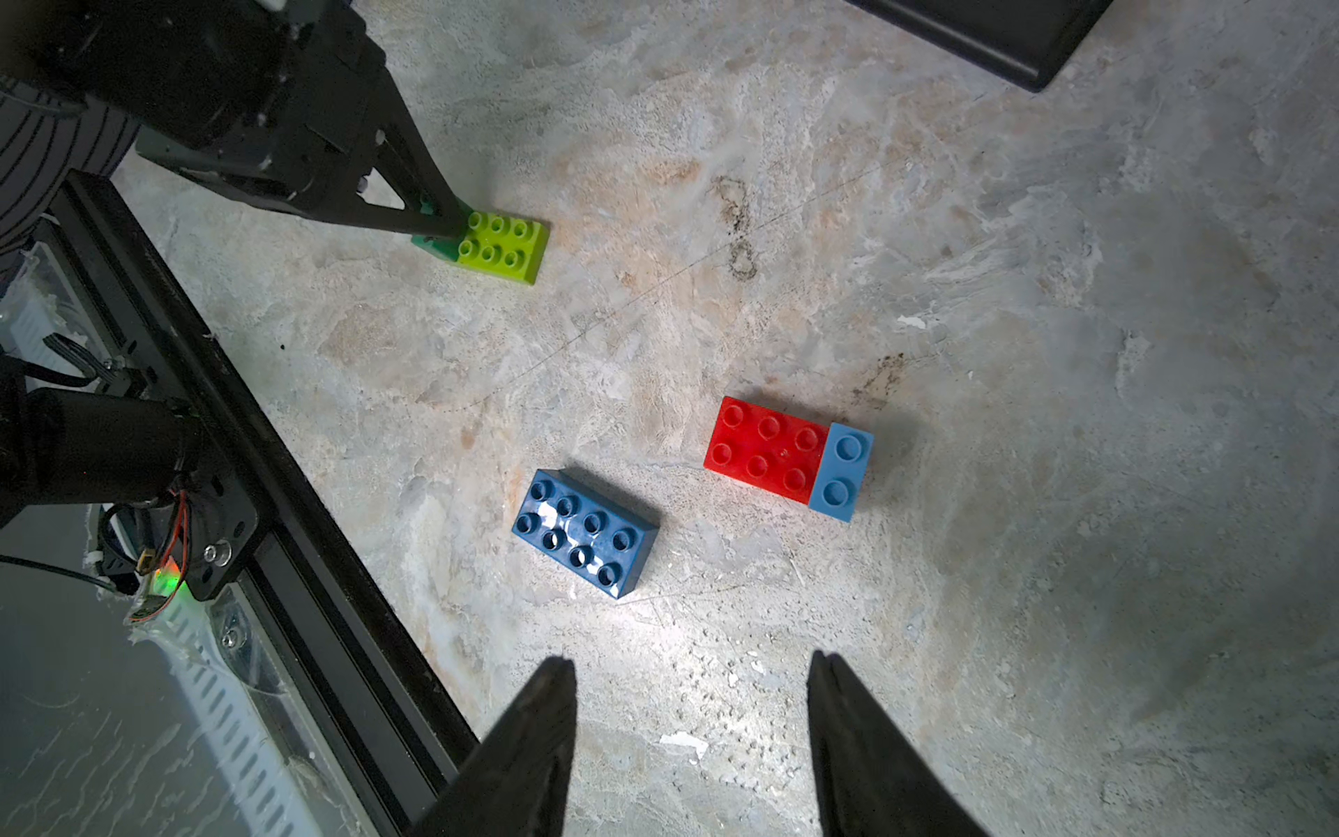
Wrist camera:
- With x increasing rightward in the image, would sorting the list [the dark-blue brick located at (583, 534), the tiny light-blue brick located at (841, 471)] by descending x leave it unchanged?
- No.
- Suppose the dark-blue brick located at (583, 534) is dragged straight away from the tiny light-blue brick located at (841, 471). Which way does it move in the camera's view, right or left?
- Left.
